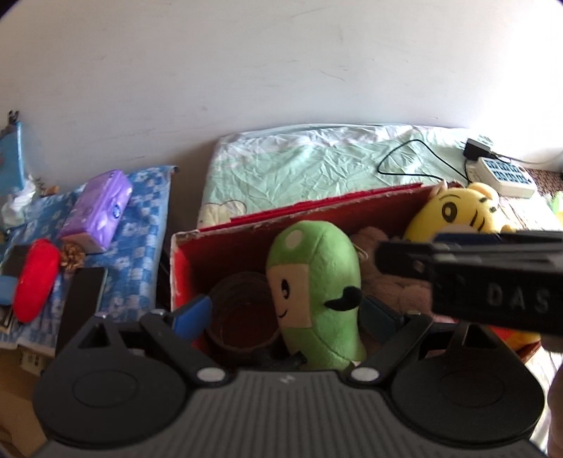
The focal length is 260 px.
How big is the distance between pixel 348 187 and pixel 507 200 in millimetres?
361

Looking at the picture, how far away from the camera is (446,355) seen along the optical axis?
0.061 m

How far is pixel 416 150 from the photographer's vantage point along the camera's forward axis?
0.497 metres

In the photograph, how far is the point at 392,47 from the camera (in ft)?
1.400

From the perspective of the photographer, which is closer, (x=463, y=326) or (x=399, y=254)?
(x=463, y=326)

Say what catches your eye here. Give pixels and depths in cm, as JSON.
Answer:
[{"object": "red cardboard box", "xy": [225, 243], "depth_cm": 21.2}, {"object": "yellow tiger plush", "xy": [454, 215], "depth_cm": 19.1}, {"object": "bed", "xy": [316, 166], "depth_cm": 46.4}, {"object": "green plush toy", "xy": [316, 288], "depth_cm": 16.8}]

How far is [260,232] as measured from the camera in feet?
0.697

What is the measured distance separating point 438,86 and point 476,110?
0.168m

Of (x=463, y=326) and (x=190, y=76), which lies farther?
(x=190, y=76)

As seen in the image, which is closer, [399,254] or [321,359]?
[399,254]

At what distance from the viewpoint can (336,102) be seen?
526 millimetres

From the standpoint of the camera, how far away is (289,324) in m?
0.175

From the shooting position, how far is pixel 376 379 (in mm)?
57

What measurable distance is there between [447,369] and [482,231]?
16.5cm

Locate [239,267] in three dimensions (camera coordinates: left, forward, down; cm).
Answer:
(4.8, 24.5, 3.1)

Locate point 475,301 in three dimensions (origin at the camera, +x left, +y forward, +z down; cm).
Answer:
(-5.8, 6.4, 2.1)

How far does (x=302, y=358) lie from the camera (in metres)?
0.165

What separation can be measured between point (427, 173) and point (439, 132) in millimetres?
185
